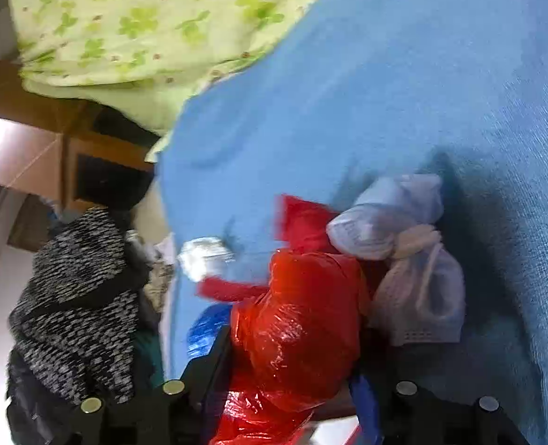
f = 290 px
the spot at 220,155 camera depth (centimeters):
46.1
shallower of the spot at 229,58 and the white tied plastic pouch seen at 407,264:
white tied plastic pouch seen at 407,264
distant one of the spot at 230,214, the spot at 215,373:
spot at 230,214
closer to viewer the crumpled red plastic bag seen at 305,324 vs the spot at 397,142:
crumpled red plastic bag seen at 305,324
the spot at 353,372 depth (centimeters):
8.9
range the spot at 397,142 to the spot at 230,214 (centimeters):
24.9
